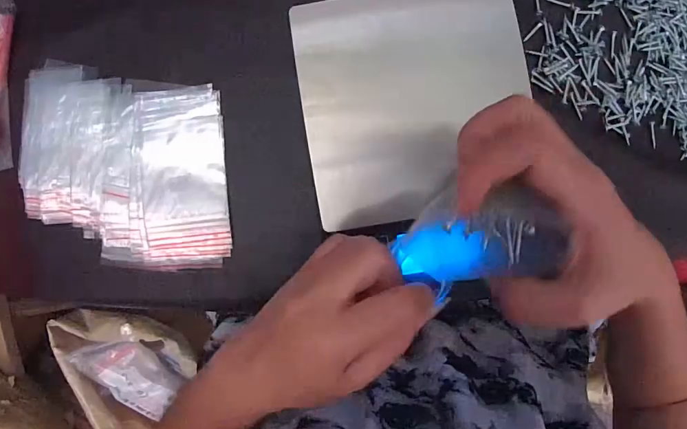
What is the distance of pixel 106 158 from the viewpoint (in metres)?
0.316

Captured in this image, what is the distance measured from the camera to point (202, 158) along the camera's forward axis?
321 millimetres

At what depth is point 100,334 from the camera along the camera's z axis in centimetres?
44.5

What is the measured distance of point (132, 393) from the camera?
1.530 ft

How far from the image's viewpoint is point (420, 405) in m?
0.275

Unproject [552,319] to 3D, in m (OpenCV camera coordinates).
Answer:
(0.091, 0.047, 0.166)

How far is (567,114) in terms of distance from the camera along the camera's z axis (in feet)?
0.973

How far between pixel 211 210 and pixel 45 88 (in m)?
0.209

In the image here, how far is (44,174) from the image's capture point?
0.315m

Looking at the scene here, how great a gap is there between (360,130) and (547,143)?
357 mm

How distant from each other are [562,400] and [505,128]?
0.686 ft

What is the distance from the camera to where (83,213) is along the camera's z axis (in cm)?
31.6

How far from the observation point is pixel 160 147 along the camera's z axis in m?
0.317

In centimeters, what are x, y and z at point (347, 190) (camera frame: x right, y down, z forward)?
(0.5, -2.9, 50.8)

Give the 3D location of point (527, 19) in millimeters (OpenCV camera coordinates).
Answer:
(144, -155, 288)
